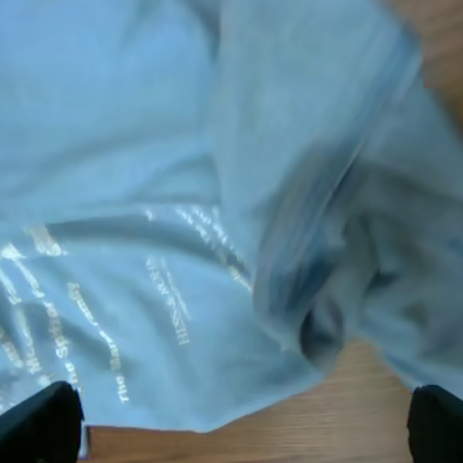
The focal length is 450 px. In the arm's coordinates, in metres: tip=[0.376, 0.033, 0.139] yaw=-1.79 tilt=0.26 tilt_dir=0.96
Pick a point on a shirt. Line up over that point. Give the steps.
Shirt: at (125, 163)
Where the gripper would land: (312, 228)
Gap right in the image ≈ -0.108 m
Gap up in the image ≈ 0.026 m
Image right, in the arm's axes = (cos(yaw), sin(yaw)) = (cos(-1.79), sin(-1.79)) = (-0.217, -0.976)
Image up, in the arm's axes = (-sin(yaw), cos(yaw)) = (0.976, -0.217)
Move = gap right × image right + gap up × image up = -0.108 × (-0.217, -0.976) + 0.026 × (0.976, -0.217) = (0.049, 0.100) m
New position = tip + move = (0.376, 0.033) + (0.049, 0.100) = (0.425, 0.133) m
Distance to move = √(0.049² + 0.100²) = 0.111 m
Lined up before the move (within 0.02 m)? 0.111 ≥ 0.02, so no
